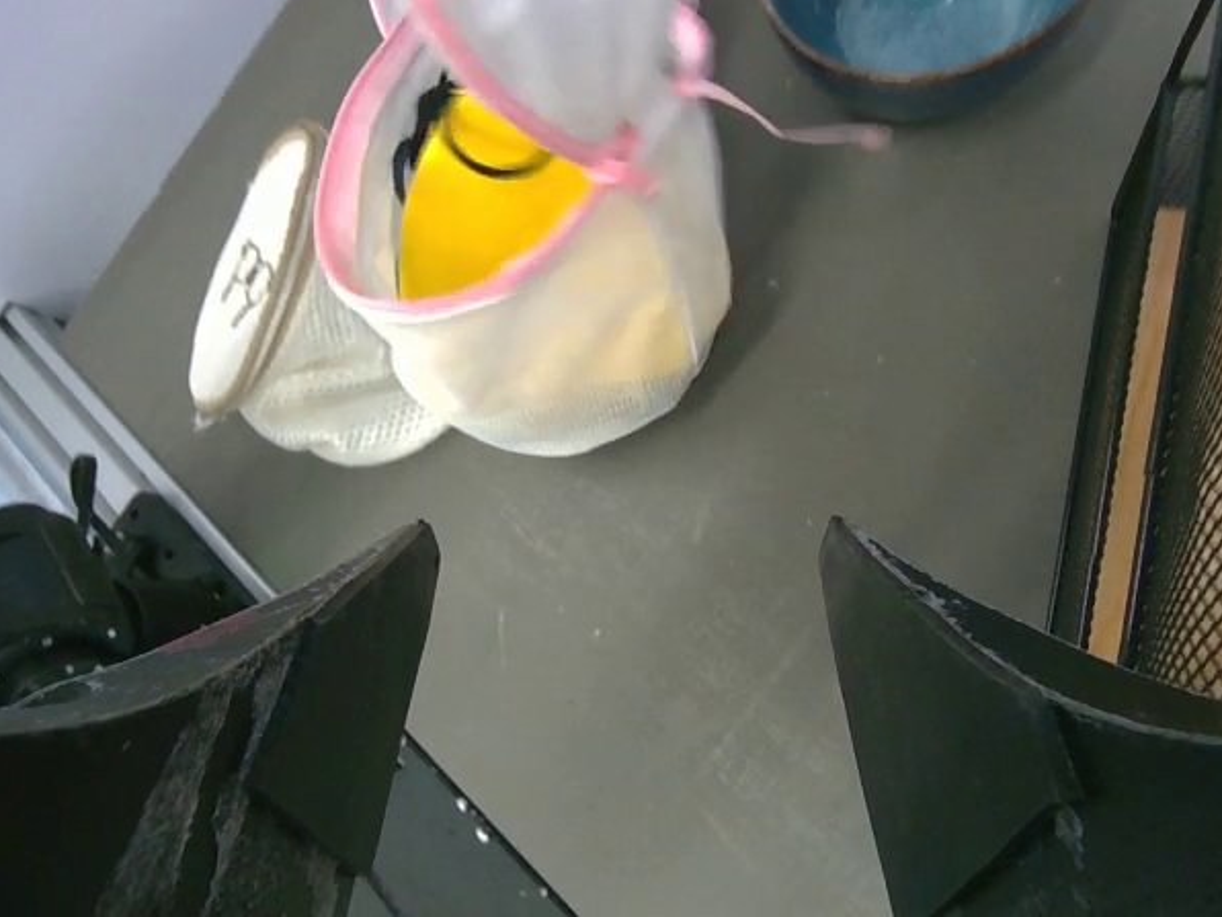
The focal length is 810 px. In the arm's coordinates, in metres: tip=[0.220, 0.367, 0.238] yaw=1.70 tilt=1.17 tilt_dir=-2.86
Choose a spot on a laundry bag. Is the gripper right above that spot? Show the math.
Laundry bag: at (573, 347)
Where the gripper would land: (799, 607)
Error right in the picture ≈ -0.064 m
Error up in the picture ≈ 0.089 m
Picture right, in the arm's axes = (cos(yaw), sin(yaw)) = (cos(1.70), sin(1.70)) = (-0.129, 0.992)
Picture up, in the arm's axes = (-sin(yaw), cos(yaw)) = (-0.992, -0.129)
Move = error right * picture right + error up * picture up = -0.064 * (-0.129, 0.992) + 0.089 * (-0.992, -0.129) = (-0.080, -0.075) m
Goal = tip + move = (0.220, 0.367) + (-0.080, -0.075) = (0.140, 0.292) m
Length of the move = sqrt((-0.080)^2 + (-0.075)^2) = 0.110 m
Lined up (within 0.02 m)? 0.110 >= 0.02, so no
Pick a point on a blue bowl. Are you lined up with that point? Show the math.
Blue bowl: at (915, 25)
Where the gripper would land: (799, 607)
Error right in the picture ≈ 0.071 m
Error up in the picture ≈ 0.268 m
Picture right, in the arm's axes = (cos(yaw), sin(yaw)) = (cos(1.70), sin(1.70)) = (-0.129, 0.992)
Picture up, in the arm's axes = (-sin(yaw), cos(yaw)) = (-0.992, -0.129)
Move = error right * picture right + error up * picture up = 0.071 * (-0.129, 0.992) + 0.268 * (-0.992, -0.129) = (-0.275, 0.036) m
Goal = tip + move = (0.220, 0.367) + (-0.275, 0.036) = (-0.055, 0.403) m
Length of the move = sqrt((-0.275)^2 + 0.036^2) = 0.277 m
Lined up (within 0.02 m)? 0.277 >= 0.02, so no
